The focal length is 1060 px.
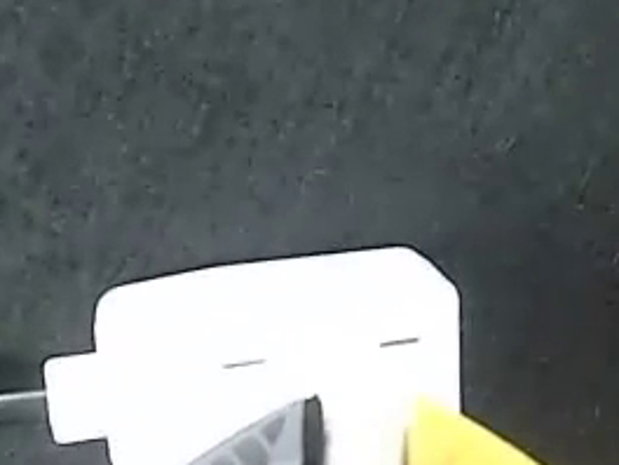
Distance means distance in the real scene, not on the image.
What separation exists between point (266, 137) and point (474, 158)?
0.112 ft

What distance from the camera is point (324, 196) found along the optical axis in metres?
0.168

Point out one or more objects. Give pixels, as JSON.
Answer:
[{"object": "white outlet socket", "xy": [230, 351]}]

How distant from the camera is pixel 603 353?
184 mm

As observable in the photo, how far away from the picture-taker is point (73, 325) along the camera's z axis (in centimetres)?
16.6

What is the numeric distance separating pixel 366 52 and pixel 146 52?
0.108 feet

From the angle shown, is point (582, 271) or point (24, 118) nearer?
point (24, 118)

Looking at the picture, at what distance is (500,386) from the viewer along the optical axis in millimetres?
182

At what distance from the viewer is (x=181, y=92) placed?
0.161m

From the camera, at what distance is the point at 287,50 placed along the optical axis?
162 millimetres

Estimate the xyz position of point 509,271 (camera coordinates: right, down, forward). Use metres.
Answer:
(0.034, 0.006, 0.177)

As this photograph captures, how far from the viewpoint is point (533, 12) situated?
0.550 feet

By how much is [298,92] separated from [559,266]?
54 millimetres

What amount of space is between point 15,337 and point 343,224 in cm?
5.3

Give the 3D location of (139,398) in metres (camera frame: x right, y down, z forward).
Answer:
(-0.023, 0.023, 0.148)

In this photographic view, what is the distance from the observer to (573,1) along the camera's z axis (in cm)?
16.8
